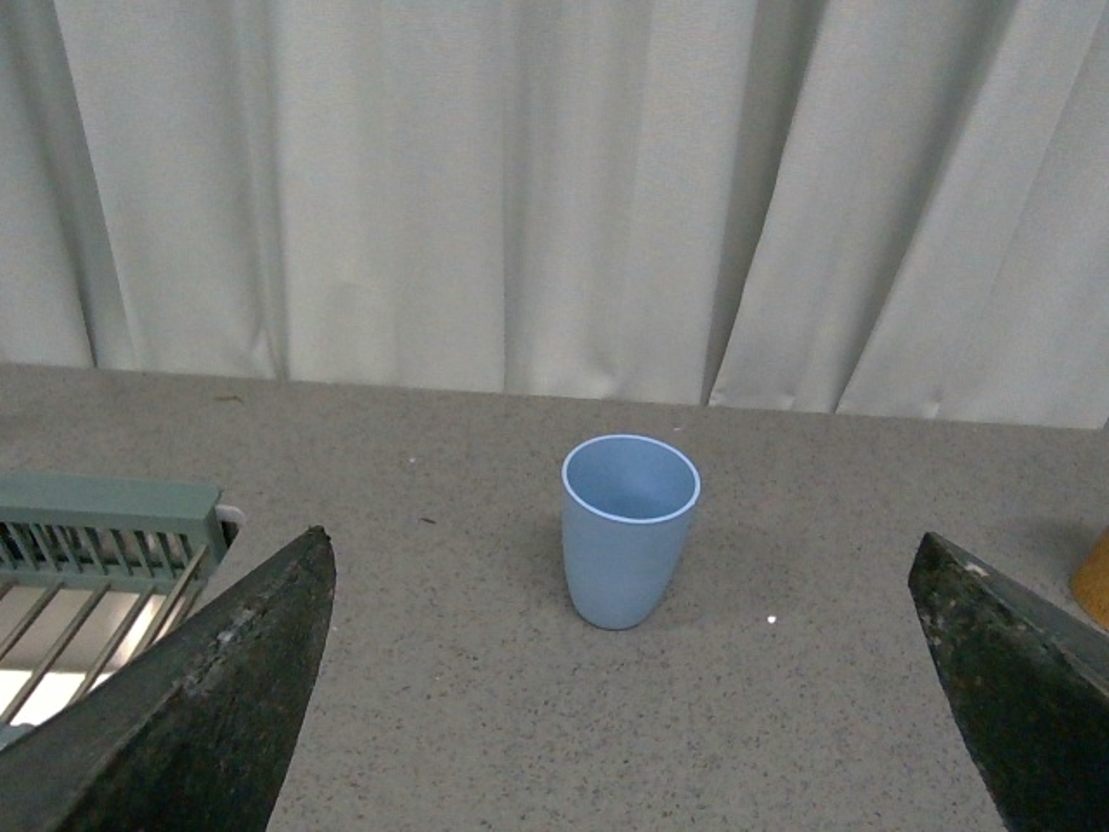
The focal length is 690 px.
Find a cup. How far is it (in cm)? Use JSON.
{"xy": [629, 486], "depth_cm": 43.9}
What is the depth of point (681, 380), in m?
0.643
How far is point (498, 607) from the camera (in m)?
0.441
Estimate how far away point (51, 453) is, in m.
0.547
